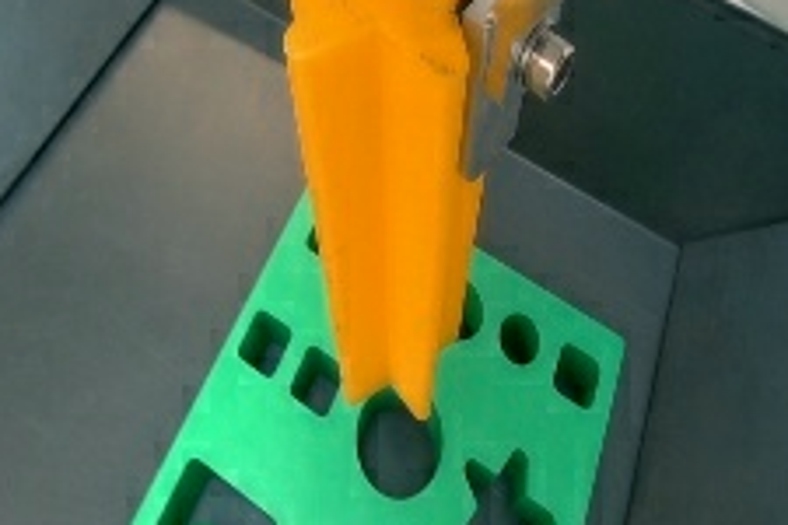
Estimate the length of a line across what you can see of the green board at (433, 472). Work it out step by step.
Real span ~ 23.5 cm
Edges: (196, 401), (582, 517)
Span in the image = sqrt((582 - 196)**2 + (517 - 401)**2) = 403 px
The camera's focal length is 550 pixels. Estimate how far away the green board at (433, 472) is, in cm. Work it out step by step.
Distance = focal length * real span / span in the image = 550 * 23.5 / 403 = 32.1 cm
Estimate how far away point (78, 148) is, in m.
0.45
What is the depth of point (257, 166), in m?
0.46
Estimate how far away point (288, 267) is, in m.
0.37
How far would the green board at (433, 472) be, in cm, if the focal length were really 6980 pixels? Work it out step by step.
Distance = focal length * real span / span in the image = 6980 * 23.5 / 403 = 407.0 cm
